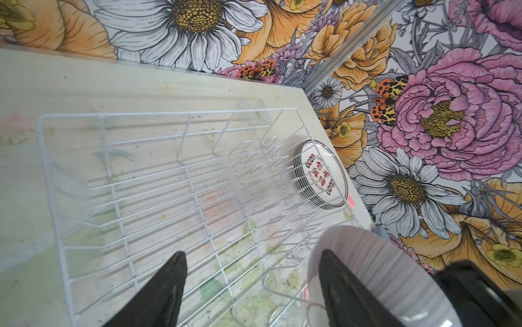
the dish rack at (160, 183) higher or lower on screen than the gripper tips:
higher
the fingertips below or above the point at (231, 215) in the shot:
below
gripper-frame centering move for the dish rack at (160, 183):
163mm left; 97mm down
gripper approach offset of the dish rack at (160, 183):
213mm
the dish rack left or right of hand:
left
